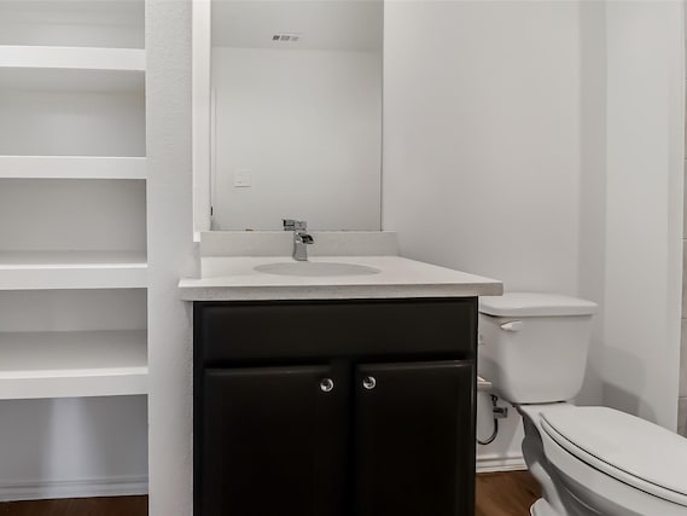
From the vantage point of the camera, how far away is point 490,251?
90.5 inches

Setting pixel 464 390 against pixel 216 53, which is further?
pixel 216 53

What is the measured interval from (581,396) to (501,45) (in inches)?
56.3

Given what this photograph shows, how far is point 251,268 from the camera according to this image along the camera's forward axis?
5.75 ft

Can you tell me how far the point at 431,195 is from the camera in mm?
2255

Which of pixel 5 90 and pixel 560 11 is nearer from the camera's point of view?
pixel 5 90

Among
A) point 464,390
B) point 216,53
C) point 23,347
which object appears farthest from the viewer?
point 216,53

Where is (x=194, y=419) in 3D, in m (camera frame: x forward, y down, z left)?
(1.38, 0.38, 0.35)

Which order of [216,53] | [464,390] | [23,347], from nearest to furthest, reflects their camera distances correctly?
[464,390] < [23,347] < [216,53]

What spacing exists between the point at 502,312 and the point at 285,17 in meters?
1.29

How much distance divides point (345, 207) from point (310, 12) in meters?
0.72

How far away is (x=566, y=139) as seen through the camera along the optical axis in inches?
91.7

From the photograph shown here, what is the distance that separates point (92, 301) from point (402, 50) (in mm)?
1426

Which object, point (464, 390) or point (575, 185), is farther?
point (575, 185)

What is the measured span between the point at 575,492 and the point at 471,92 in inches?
56.1

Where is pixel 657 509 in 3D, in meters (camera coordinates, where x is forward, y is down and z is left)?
(1.40, 0.59, -0.74)

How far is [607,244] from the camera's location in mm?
2354

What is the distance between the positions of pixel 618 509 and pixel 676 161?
1199 millimetres

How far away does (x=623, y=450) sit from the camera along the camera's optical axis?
156 cm

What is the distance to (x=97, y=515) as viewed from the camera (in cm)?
187

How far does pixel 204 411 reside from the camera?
135 cm

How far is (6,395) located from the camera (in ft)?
4.86

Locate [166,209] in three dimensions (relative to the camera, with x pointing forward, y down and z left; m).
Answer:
(1.49, -0.12, 0.45)
